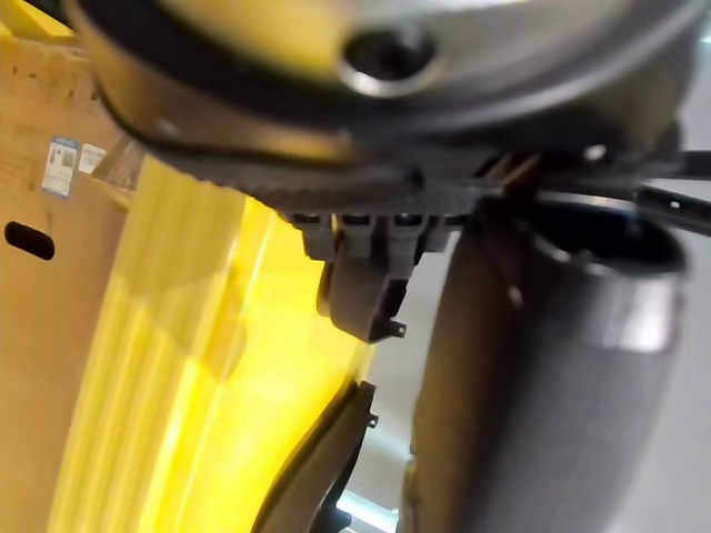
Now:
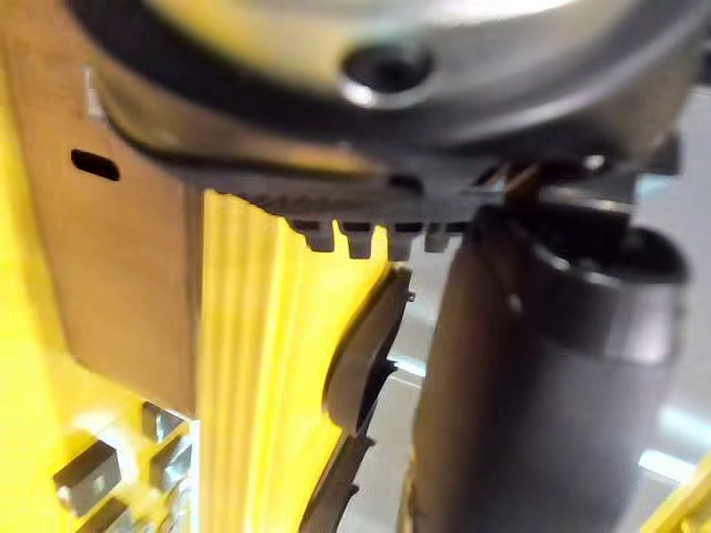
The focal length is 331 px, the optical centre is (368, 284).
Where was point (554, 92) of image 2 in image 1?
moved
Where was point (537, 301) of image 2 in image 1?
on the gripper
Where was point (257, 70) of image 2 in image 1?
moved
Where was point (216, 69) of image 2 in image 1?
on the gripper
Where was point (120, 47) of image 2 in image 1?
on the gripper
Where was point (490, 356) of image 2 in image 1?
on the gripper
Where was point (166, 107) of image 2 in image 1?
moved
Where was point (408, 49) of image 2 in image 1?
moved
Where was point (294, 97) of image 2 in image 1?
moved
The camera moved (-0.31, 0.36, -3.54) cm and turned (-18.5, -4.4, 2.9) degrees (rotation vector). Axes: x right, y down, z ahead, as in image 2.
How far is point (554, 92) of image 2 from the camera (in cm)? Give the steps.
Match in image 1: it moved, so can't triangulate
Depth by eye: about 4.3 cm
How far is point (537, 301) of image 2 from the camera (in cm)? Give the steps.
Match in image 1: it moves with the camera, so can't triangulate
Depth by eye: about 4.4 cm
